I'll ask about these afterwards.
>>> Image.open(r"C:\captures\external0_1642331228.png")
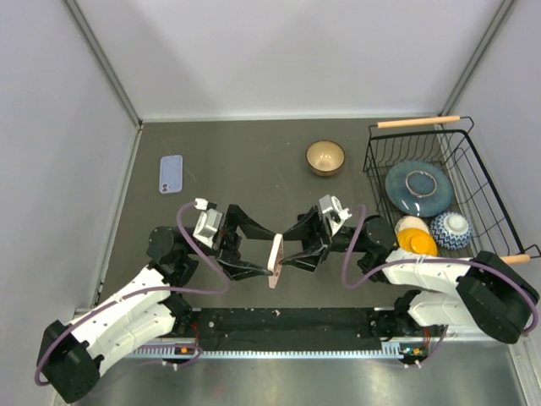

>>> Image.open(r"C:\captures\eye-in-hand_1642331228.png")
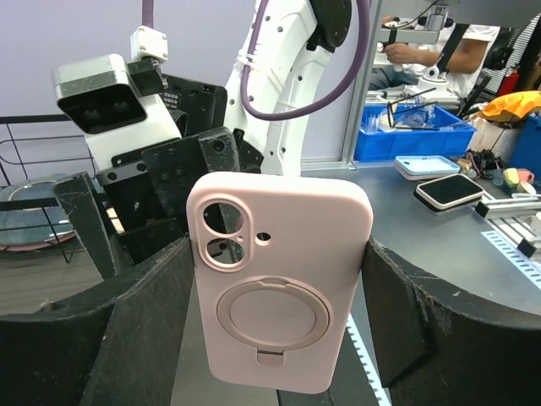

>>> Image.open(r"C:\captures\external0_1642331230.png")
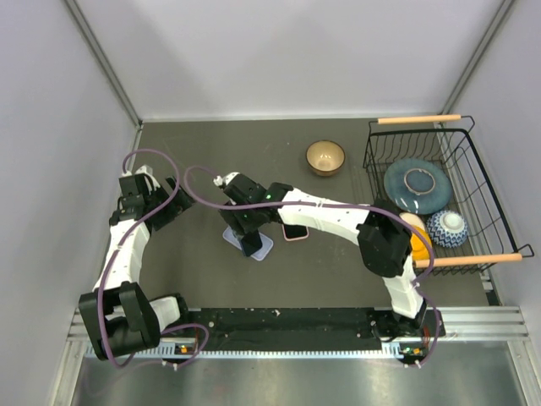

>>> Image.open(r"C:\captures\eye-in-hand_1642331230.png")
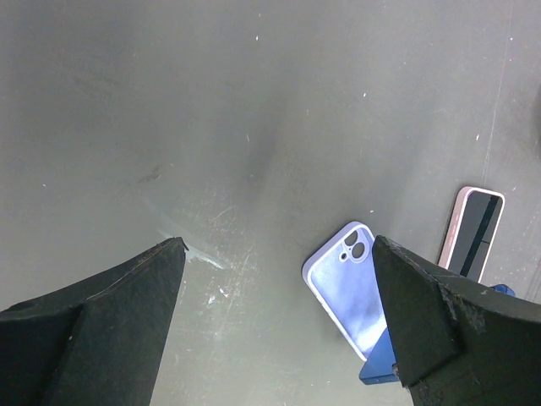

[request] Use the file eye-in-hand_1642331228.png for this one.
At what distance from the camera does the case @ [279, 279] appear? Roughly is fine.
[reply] 147 mm
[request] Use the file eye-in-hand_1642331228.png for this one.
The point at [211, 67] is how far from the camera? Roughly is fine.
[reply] 672 mm
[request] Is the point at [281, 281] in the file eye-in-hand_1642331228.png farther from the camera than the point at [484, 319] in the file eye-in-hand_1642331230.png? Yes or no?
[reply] yes
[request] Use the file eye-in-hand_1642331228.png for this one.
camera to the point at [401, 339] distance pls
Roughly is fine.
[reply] 95 mm
